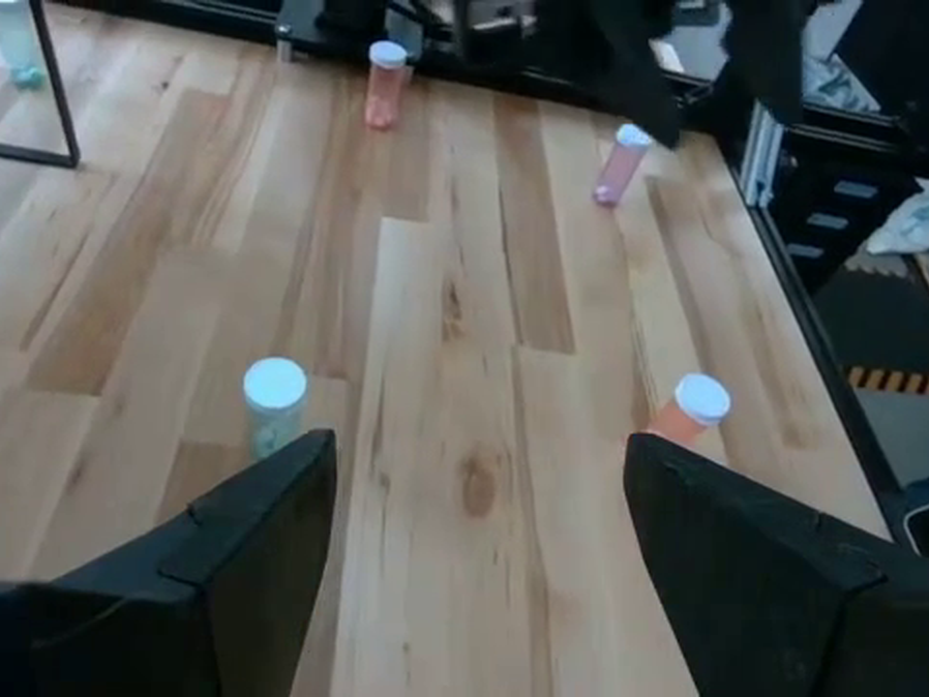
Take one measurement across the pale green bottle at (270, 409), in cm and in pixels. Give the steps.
Actual size: about 2.4 cm
Edges: (246, 409), (302, 409)
Size in pixels = 302 - 246 = 56 px
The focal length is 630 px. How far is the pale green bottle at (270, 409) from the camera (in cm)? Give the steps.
Depth = focal length * actual size / size in pixels = 630 * 2.4 / 56 = 27.0 cm
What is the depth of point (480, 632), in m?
0.284
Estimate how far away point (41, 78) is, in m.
0.456
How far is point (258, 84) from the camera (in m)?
0.509
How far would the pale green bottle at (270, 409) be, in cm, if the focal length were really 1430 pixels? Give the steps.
Depth = focal length * actual size / size in pixels = 1430 * 2.4 / 56 = 61.3 cm
